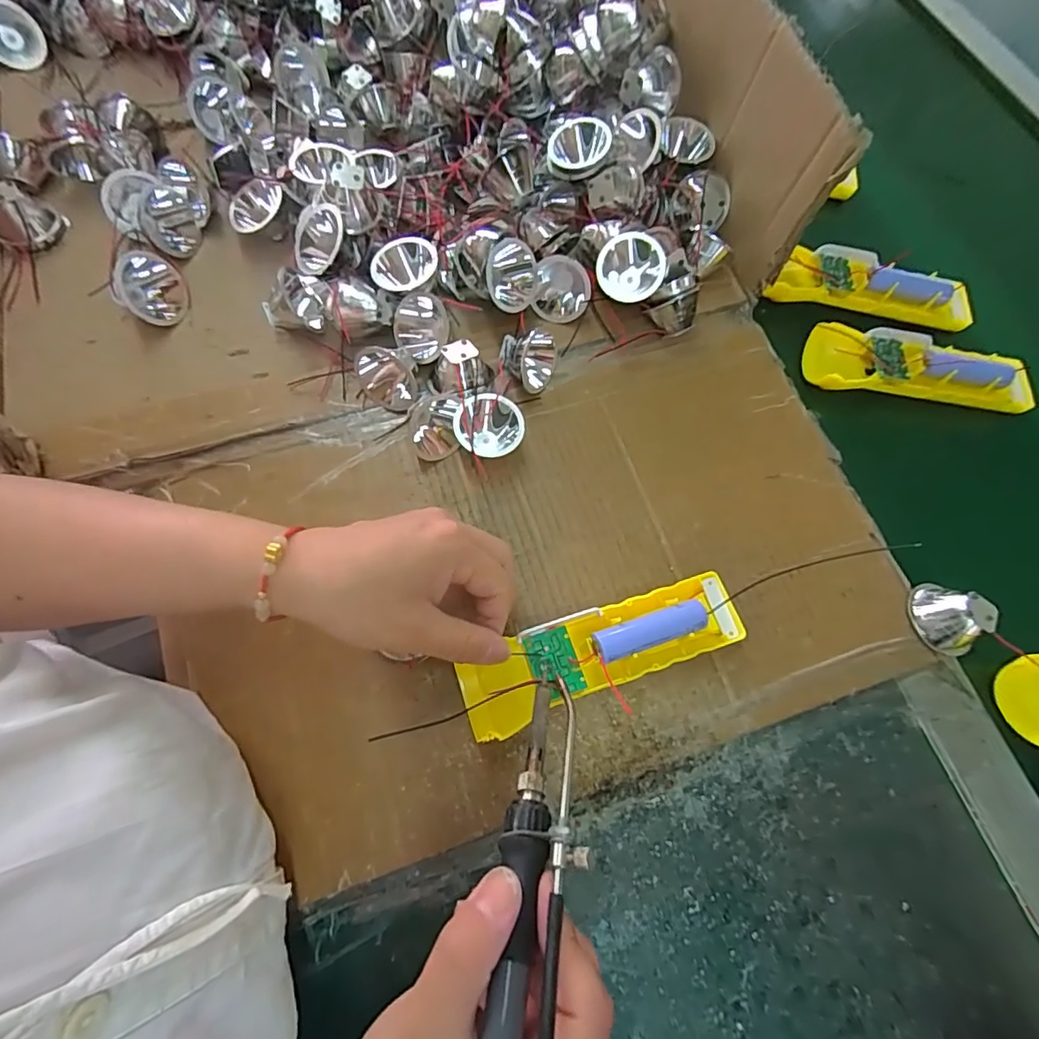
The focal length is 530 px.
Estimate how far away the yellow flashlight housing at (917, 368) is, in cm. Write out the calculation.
Edges: (802, 352), (1030, 381)
Real span ≈ 16.4 cm
Span in the image = sqrt((1030 - 802)^2 + (381 - 352)^2) = 230 px
Depth = focal length * real span / span in the image = 530 * 16.4 / 230 = 37.8 cm
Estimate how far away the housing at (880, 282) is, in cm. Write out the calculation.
Edges: (768, 286), (972, 320)
Real span ≈ 15.7 cm
Span in the image = sqrt((972 - 768)^2 + (320 - 286)^2) = 207 px
Depth = focal length * real span / span in the image = 530 * 15.7 / 207 = 40.2 cm
